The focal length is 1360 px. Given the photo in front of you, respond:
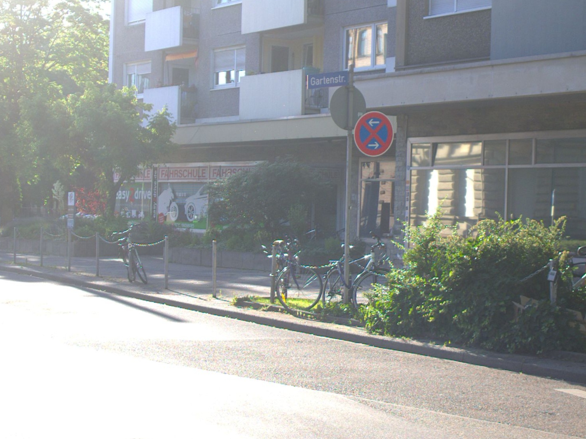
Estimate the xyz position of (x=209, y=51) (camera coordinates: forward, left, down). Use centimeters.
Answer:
(4711, 292, -579)

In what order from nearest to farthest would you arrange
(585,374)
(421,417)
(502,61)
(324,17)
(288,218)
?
1. (421,417)
2. (585,374)
3. (502,61)
4. (288,218)
5. (324,17)

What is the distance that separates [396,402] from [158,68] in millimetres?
40588

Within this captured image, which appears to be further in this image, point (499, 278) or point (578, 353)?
point (499, 278)

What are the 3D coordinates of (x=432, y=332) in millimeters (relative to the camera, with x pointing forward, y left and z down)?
(16026, -1639, 1326)

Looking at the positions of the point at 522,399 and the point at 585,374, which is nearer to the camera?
the point at 522,399

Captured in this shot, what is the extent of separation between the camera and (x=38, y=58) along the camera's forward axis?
6500 cm

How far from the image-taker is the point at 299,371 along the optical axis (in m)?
13.0

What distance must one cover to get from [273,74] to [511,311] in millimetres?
28192

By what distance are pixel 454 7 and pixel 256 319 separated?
35.7ft

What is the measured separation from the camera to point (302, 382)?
39.8 ft

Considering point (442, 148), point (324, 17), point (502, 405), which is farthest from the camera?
point (324, 17)

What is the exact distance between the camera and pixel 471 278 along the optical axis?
15.2 metres

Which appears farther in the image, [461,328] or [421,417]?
[461,328]

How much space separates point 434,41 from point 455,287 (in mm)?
13570

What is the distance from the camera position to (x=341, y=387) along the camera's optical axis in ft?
38.7

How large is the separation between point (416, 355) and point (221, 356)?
228cm

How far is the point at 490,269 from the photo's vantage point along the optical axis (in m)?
15.2

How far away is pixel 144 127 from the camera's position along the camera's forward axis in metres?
41.8

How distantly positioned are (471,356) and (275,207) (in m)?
19.1

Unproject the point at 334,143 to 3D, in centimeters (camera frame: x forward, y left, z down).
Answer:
(4071, -123, -227)

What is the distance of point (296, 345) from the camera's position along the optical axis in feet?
51.3

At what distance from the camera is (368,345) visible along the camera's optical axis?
52.2ft
